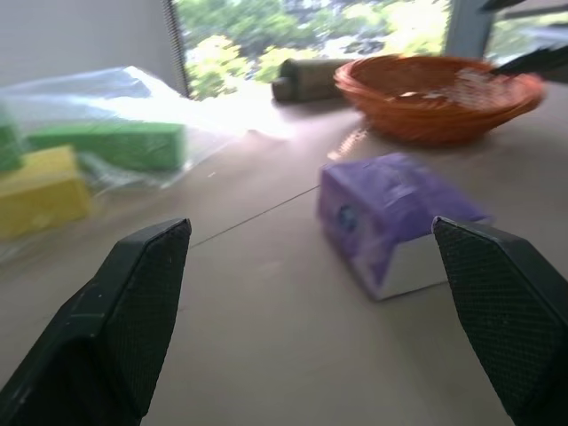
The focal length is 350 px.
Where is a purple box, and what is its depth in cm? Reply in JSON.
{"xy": [379, 204], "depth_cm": 25.1}
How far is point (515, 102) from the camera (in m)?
0.43
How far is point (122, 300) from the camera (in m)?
0.06
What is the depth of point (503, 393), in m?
0.07
